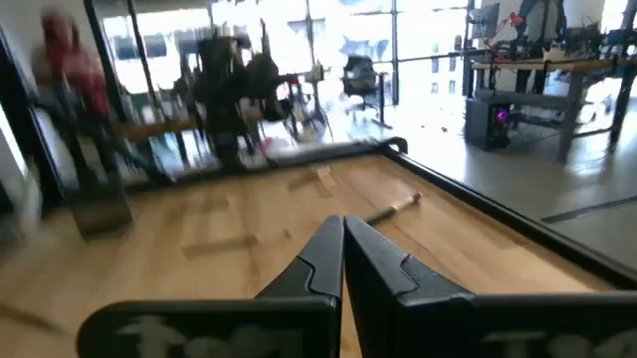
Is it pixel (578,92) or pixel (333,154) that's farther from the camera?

Pixel (578,92)

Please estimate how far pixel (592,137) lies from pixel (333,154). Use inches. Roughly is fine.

Around 146 inches

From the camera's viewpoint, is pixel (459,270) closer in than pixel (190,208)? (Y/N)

Y

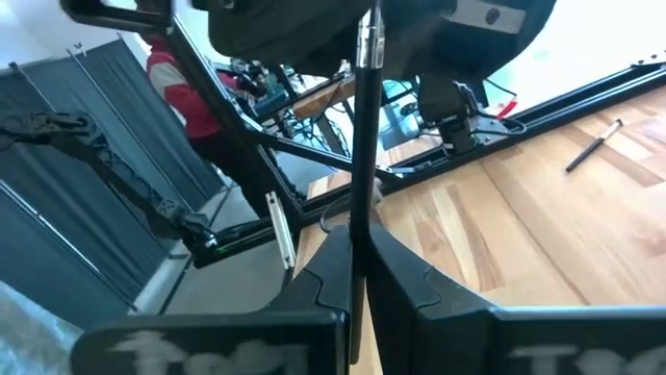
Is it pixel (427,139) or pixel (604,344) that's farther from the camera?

Pixel (427,139)

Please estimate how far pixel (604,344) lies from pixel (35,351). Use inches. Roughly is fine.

Around 92 inches

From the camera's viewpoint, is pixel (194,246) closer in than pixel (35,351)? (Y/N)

Y

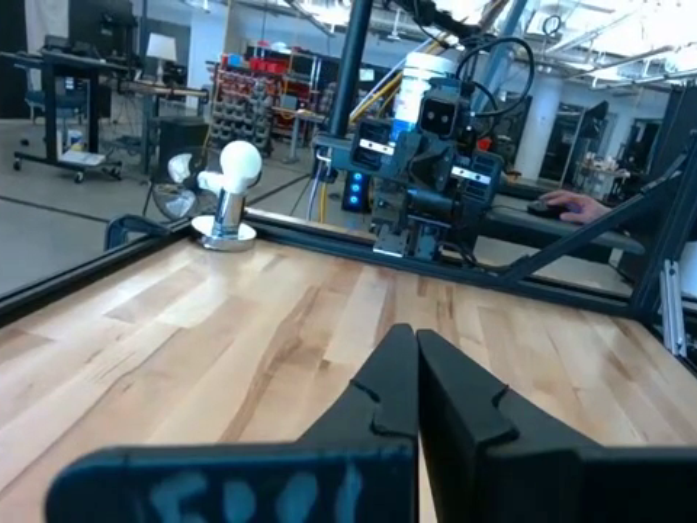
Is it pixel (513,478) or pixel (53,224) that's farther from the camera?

Pixel (53,224)

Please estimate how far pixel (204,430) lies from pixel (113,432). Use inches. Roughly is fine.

Around 2 inches

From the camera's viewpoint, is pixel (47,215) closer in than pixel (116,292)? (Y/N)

N

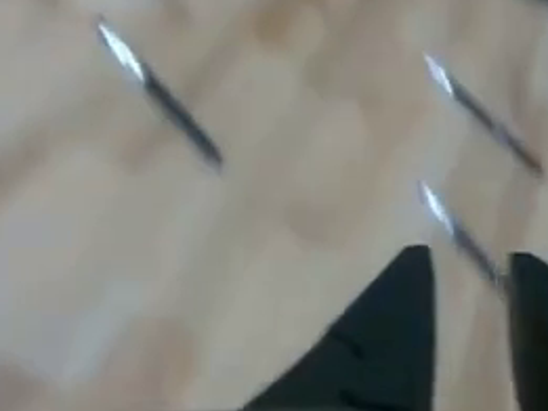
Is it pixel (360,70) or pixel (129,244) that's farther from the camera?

Pixel (360,70)

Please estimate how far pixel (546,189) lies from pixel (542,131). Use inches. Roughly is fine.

Around 3 inches

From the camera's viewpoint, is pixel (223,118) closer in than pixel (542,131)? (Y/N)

Y

